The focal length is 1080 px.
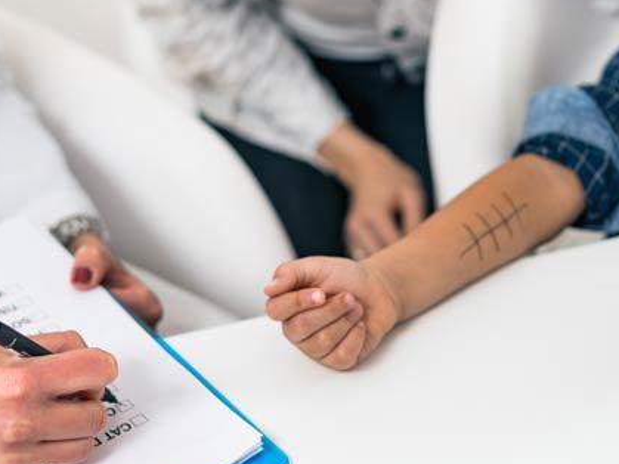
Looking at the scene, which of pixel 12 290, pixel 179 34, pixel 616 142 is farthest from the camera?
pixel 179 34

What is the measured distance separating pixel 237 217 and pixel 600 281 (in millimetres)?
342

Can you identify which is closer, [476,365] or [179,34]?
[476,365]

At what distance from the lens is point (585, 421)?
618 millimetres

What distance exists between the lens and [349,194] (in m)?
1.35

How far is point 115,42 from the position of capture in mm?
2009

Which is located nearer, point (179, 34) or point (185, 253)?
point (185, 253)

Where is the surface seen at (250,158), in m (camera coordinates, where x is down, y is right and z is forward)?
(-0.09, -0.07, 1.35)

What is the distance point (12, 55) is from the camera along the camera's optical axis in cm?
105

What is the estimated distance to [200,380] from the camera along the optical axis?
0.66 m

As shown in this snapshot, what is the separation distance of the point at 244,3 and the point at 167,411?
0.77m

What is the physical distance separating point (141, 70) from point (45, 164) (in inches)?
24.4

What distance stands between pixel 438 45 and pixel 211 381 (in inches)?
20.4

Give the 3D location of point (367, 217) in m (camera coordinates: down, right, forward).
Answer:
(-0.02, 0.07, 1.26)

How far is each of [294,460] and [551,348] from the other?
0.60ft

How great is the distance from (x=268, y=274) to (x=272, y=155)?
0.41 m

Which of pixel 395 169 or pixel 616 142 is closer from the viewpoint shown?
pixel 616 142

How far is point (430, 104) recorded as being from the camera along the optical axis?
104cm

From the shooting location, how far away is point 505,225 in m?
0.79

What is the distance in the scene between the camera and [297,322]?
658mm

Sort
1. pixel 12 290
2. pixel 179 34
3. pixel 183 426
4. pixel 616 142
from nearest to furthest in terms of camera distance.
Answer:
pixel 183 426
pixel 12 290
pixel 616 142
pixel 179 34

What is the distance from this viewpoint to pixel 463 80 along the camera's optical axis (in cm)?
102

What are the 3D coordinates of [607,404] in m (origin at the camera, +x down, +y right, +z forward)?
(0.10, 0.18, 0.63)
